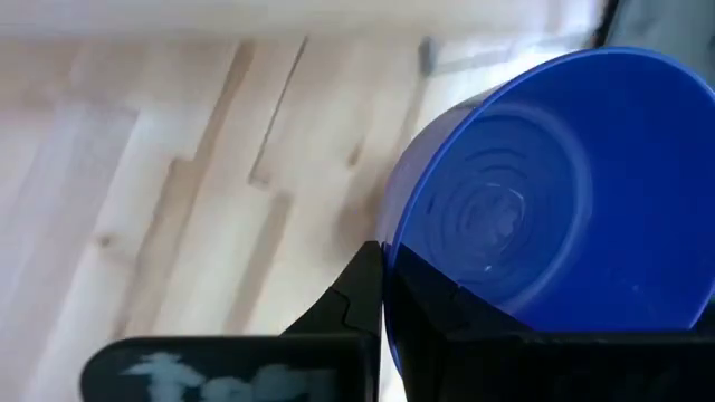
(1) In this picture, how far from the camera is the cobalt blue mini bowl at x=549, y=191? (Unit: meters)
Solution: 0.152 m
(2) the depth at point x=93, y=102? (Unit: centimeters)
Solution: 23.4 cm
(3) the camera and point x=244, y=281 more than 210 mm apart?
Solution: yes
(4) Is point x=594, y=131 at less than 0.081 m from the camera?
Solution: no
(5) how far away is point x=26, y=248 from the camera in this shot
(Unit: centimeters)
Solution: 22.7 cm
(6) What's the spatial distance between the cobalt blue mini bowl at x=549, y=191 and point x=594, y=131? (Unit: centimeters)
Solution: 2.9 cm
